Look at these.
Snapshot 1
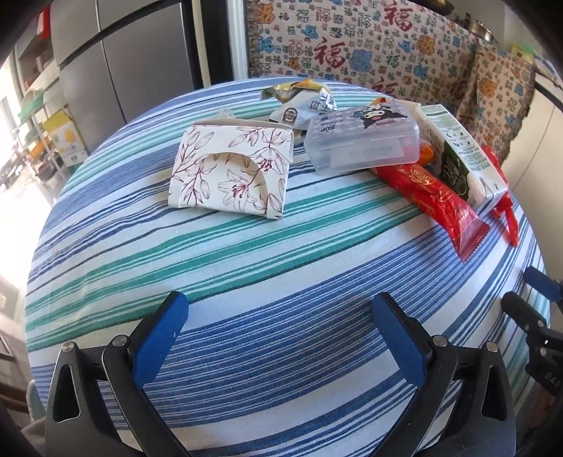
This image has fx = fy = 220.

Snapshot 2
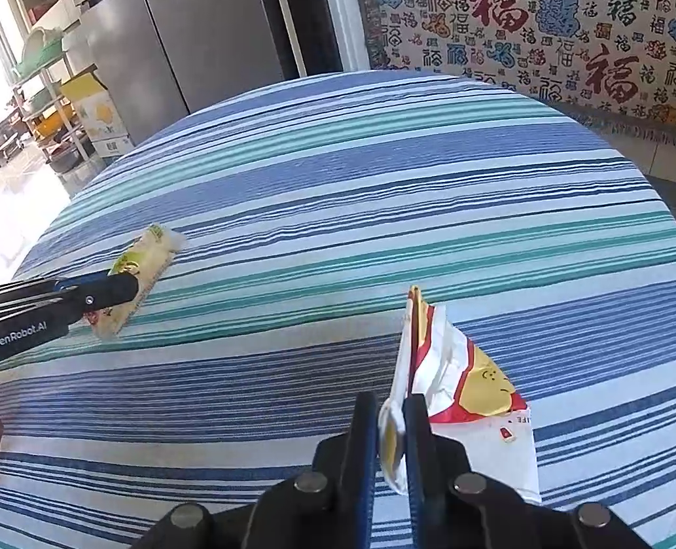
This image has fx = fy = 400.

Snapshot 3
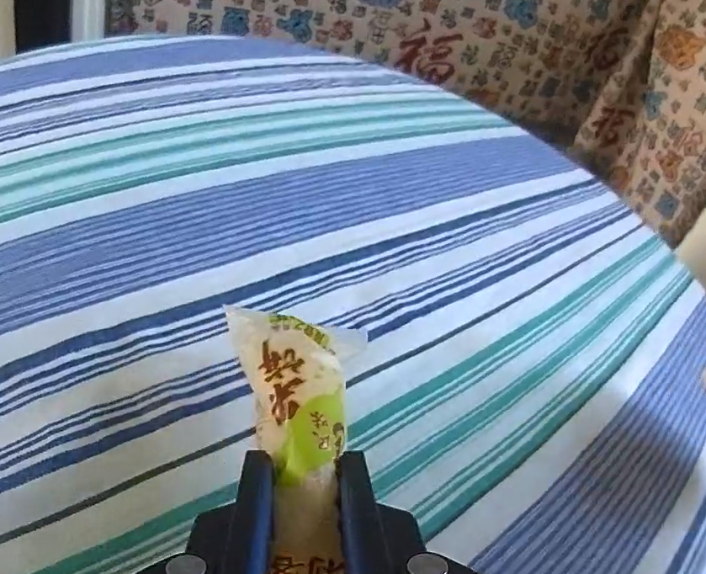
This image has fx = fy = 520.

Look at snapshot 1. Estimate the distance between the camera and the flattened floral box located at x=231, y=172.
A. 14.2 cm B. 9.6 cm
A
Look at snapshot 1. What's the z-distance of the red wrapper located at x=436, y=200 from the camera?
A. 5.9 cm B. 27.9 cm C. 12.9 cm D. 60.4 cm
C
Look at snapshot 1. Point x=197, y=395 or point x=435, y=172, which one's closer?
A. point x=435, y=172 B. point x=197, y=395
B
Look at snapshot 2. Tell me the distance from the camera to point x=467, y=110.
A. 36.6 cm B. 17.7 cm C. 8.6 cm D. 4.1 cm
A
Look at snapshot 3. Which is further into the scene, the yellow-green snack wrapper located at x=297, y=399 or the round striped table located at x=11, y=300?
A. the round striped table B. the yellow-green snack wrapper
A
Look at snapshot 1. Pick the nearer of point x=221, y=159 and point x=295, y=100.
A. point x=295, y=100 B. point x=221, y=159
B
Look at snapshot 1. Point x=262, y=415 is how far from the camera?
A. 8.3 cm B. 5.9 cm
A
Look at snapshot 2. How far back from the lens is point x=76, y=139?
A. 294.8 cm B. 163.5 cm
B
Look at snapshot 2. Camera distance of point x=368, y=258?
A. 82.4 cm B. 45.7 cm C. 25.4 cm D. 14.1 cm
C
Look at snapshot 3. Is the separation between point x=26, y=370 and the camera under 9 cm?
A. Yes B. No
B
